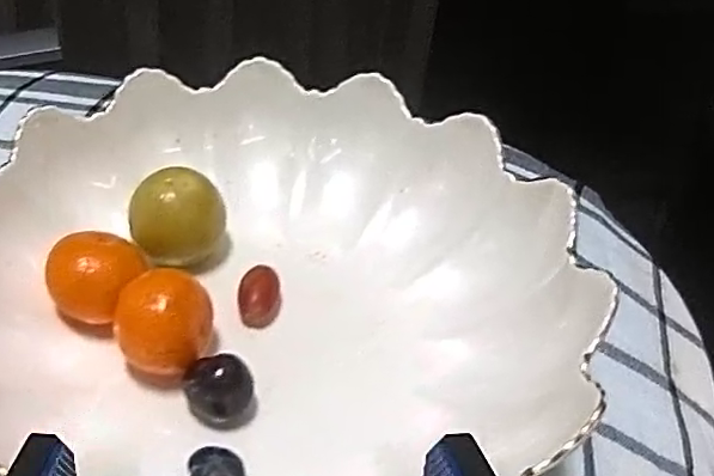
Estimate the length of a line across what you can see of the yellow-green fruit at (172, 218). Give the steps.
True size ≈ 4.6 cm
Edge pixels: (128, 218), (226, 218)
Apparent size = 226 - 128 = 98 px
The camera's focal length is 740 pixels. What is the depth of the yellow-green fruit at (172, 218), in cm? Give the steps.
Distance from the camera = focal length × true size / apparent size = 740 × 4.6 / 98 = 34.7 cm
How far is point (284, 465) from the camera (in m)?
0.28
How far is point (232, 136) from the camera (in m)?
0.39
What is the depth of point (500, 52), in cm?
67.6
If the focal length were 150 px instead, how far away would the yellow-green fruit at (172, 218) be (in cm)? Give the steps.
Distance from the camera = focal length × true size / apparent size = 150 × 4.6 / 98 = 7.0 cm
